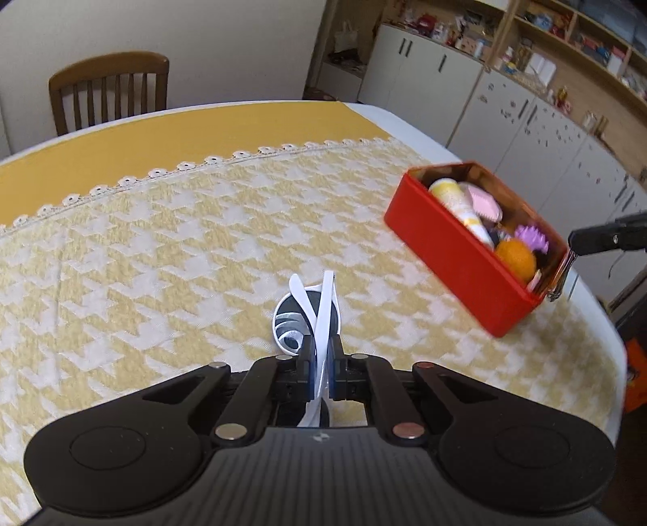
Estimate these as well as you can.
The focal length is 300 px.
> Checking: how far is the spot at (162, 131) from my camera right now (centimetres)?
Around 34.5 centimetres
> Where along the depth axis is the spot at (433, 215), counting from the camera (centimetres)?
Around 26.2 centimetres
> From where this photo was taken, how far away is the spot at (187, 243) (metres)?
Around 0.237 metres
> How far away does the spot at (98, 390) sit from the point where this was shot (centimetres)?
Around 14.3 centimetres
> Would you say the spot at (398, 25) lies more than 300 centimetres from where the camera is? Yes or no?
No
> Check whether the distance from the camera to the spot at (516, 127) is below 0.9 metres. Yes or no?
No
